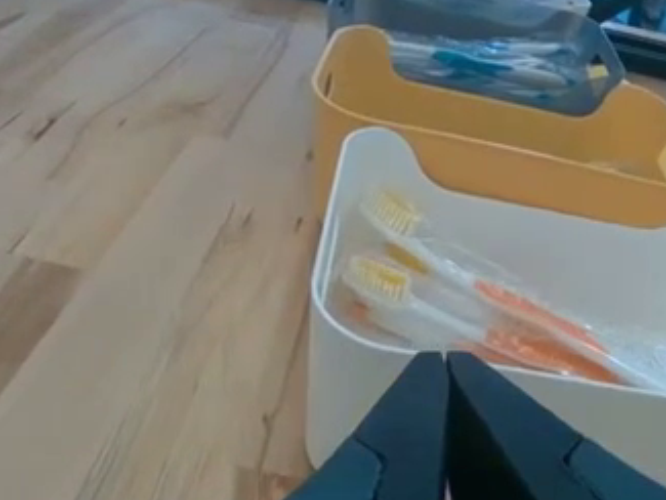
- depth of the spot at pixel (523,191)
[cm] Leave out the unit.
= 30.2
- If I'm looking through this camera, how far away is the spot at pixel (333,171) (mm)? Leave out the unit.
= 325
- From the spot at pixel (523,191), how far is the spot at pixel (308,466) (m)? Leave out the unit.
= 0.155
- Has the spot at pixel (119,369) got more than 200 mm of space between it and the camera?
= Yep
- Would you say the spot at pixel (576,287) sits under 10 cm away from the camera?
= Nope
